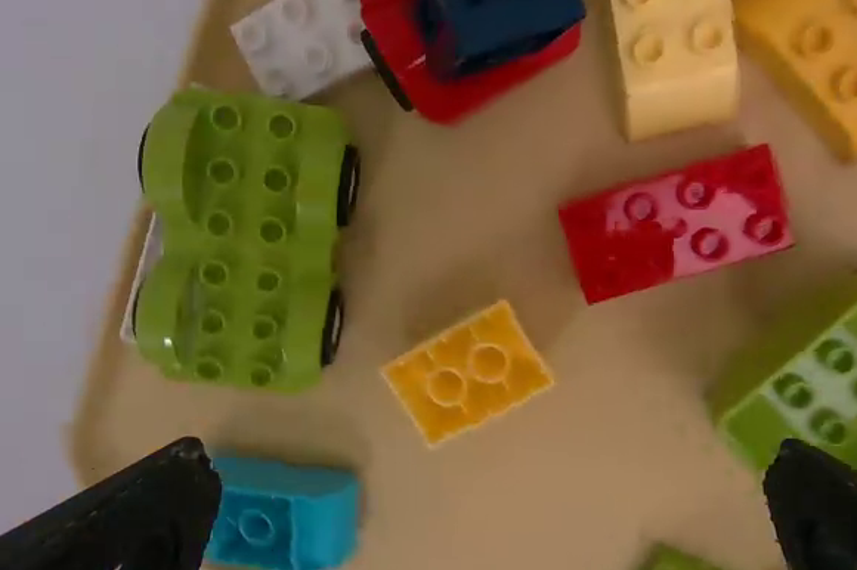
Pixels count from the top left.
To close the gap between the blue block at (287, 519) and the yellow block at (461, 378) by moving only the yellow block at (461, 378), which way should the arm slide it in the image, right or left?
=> Left
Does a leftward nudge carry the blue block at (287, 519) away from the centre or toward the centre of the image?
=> Away from the centre
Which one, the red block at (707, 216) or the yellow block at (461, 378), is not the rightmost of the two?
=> The yellow block
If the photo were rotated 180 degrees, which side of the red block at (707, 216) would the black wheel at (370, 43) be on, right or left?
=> Right
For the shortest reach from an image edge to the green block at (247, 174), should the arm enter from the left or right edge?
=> Left
